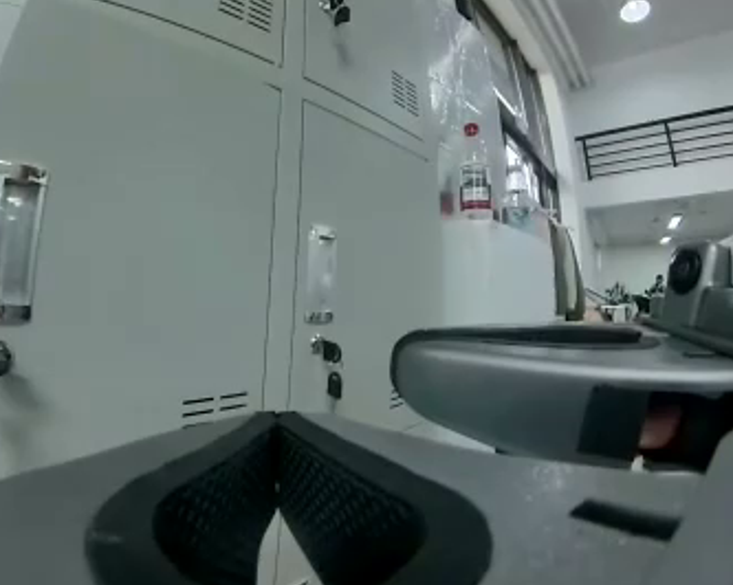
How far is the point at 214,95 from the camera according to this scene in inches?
10.00

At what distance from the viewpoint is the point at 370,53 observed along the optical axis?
0.43 m

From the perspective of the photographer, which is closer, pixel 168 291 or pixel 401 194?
pixel 168 291

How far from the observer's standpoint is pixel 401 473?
72 mm

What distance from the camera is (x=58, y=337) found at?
171 millimetres

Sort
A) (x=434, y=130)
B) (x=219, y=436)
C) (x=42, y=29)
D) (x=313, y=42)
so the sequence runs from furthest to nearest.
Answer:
1. (x=434, y=130)
2. (x=313, y=42)
3. (x=42, y=29)
4. (x=219, y=436)

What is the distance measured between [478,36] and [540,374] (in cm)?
119.9

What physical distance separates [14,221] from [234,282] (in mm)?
187

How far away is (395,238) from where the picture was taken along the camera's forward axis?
464 millimetres

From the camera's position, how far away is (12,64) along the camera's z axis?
119 mm

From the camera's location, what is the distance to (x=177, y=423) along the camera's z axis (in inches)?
9.55

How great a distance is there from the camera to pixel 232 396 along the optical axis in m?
0.28

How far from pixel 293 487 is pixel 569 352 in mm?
85

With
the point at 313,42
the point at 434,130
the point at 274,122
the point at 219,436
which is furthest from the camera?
the point at 434,130

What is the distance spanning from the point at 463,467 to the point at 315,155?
34.5 cm

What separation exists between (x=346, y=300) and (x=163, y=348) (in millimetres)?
213

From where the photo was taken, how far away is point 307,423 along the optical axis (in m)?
0.10

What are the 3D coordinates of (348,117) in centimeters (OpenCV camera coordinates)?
(-1.4, -22.2, 39.3)

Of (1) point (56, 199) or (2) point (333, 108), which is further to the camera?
(2) point (333, 108)

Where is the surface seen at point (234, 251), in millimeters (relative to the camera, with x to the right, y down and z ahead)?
(-117, -36, 280)

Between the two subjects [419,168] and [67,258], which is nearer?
[67,258]

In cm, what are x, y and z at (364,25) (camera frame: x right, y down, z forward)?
(2.0, -40.4, 42.5)

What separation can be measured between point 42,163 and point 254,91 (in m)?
0.21
